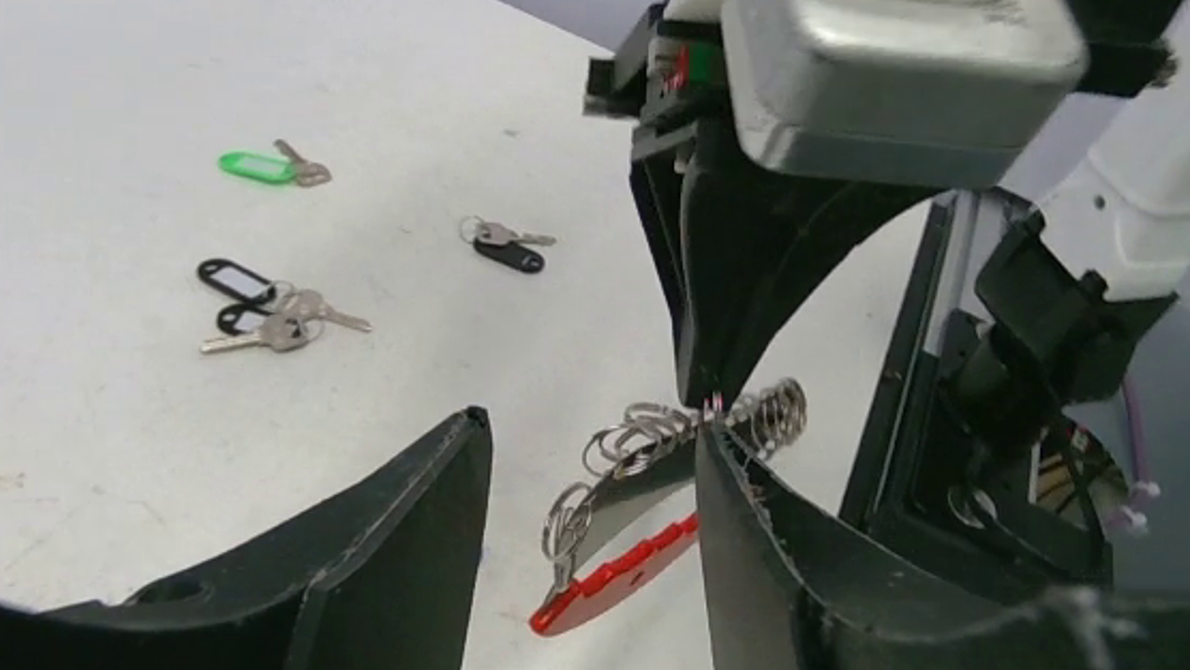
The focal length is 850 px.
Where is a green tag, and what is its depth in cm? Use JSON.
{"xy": [242, 163], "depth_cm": 53.9}
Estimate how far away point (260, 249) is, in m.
0.50
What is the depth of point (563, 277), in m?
0.54
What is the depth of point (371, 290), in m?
0.49
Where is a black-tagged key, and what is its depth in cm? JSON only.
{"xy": [514, 255], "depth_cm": 54.2}
